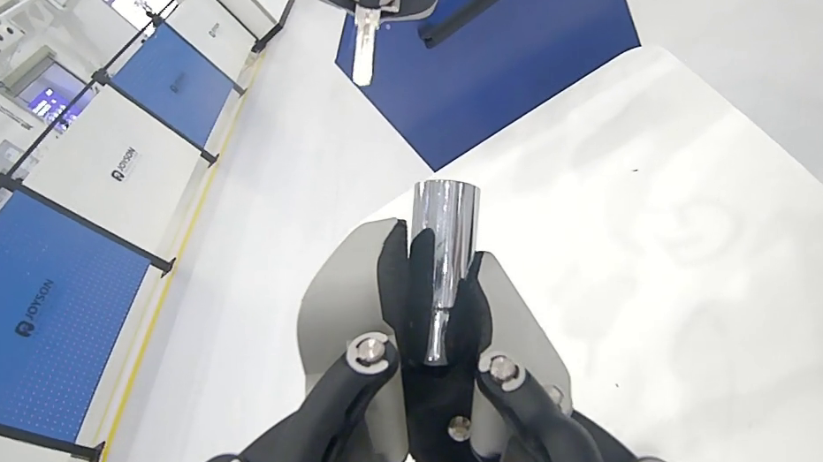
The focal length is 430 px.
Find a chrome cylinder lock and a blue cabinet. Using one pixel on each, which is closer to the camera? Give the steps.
Chrome cylinder lock: at (446, 254), depth ~ 11.6 cm
Blue cabinet: at (518, 12), depth ~ 60.3 cm
Comparison: 11.6 < 60.3
Answer: chrome cylinder lock
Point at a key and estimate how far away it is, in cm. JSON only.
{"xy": [363, 47], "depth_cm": 17.6}
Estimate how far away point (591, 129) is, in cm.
55.7
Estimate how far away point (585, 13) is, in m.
0.609
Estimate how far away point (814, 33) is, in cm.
112.1
